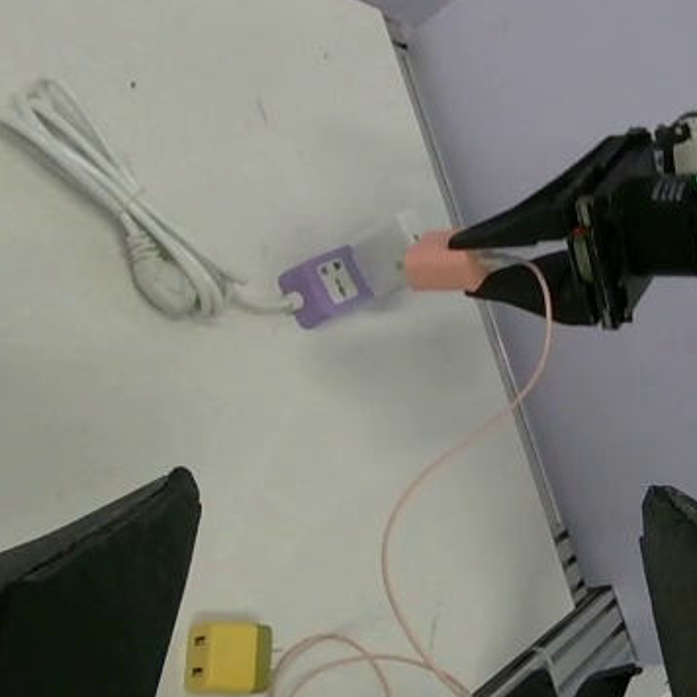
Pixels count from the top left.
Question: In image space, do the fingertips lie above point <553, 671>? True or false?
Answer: True.

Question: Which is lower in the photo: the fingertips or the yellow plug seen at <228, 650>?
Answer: The yellow plug seen at <228, 650>.

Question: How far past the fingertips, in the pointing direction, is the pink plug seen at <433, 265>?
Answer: 27.8 cm.

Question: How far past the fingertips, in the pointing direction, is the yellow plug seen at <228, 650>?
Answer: 9.5 cm.

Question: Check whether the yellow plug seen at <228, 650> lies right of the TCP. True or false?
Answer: False.

